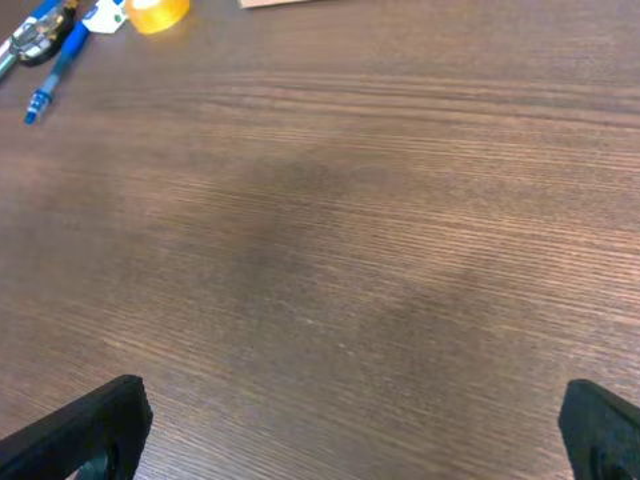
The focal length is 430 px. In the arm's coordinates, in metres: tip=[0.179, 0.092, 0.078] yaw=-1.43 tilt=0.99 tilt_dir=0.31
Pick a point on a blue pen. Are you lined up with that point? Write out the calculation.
Blue pen: pixel (42, 99)
Going straight down, the gripper lands at: (414, 442)
Error right in the picture ≈ -0.305 m
Error up in the picture ≈ 0.273 m
Picture right, in the arm's axes = (cos(yaw), sin(yaw)) = (cos(-1.43), sin(-1.43)) = (0.140, -0.990)
Picture up, in the arm's axes = (-sin(yaw), cos(yaw)) = (0.990, 0.140)
Move = error right × picture right + error up × picture up = -0.305 × (0.140, -0.990) + 0.273 × (0.990, 0.140) = (0.228, 0.340) m
New position = tip + move = (0.179, 0.092) + (0.228, 0.340) = (0.407, 0.432) m
Distance to move = √(0.228² + 0.340²) = 0.409 m
Lined up (within 0.02 m)? 0.409 ≥ 0.02, so no
